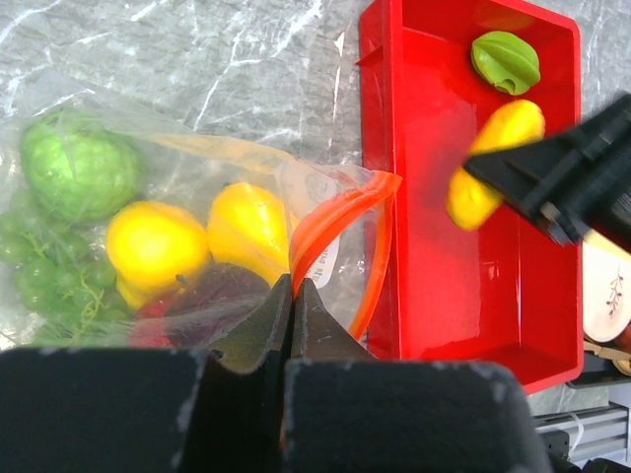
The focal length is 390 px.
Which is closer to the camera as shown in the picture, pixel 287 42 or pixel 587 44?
pixel 287 42

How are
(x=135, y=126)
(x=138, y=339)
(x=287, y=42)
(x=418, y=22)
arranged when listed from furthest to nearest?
(x=418, y=22) → (x=287, y=42) → (x=135, y=126) → (x=138, y=339)

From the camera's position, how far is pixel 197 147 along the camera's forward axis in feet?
1.092

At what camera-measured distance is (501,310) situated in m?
0.516

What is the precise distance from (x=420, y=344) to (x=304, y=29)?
0.366 meters

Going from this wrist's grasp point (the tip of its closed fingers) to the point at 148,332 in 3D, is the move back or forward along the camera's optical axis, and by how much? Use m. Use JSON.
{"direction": "forward", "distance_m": 0.131}

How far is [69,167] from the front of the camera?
237mm

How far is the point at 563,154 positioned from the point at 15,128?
1.319 ft

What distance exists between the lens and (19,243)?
0.261m

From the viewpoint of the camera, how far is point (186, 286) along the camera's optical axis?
0.272 meters

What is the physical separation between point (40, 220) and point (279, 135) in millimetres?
207

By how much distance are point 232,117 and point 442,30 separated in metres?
0.273

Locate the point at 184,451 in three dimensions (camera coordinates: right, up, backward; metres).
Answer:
(-0.011, -0.018, -0.033)

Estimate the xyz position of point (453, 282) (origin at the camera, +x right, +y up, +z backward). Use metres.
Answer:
(0.171, -0.053, -0.474)

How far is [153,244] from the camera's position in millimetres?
250

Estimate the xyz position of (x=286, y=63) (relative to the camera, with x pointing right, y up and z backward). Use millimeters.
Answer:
(-27, 170, -372)

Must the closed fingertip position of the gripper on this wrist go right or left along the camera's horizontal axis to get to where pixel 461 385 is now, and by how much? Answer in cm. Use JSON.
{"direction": "right", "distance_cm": 1.8}

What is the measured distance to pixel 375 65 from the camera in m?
0.379

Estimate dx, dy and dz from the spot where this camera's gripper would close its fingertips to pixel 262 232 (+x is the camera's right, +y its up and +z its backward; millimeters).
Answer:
(-29, 22, -112)

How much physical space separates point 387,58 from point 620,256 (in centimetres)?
58.5

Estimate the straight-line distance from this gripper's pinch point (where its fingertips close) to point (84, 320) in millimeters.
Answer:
194

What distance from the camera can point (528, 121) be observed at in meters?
0.333

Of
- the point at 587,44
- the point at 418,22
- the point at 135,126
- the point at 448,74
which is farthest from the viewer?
the point at 587,44

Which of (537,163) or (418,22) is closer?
(537,163)

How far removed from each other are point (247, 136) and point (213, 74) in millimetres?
61

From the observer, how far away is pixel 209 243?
0.274 m

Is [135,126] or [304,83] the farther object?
[304,83]
